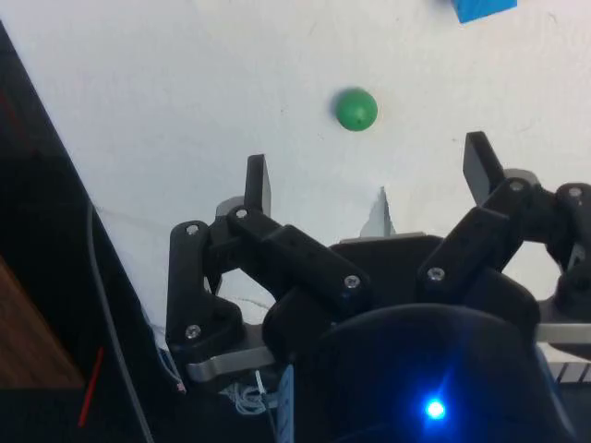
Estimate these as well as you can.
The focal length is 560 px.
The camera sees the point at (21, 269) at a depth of 1420 mm.
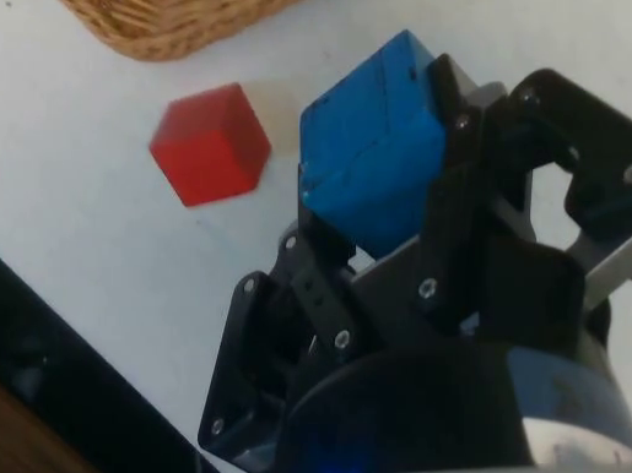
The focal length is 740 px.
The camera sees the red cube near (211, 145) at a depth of 420 mm.
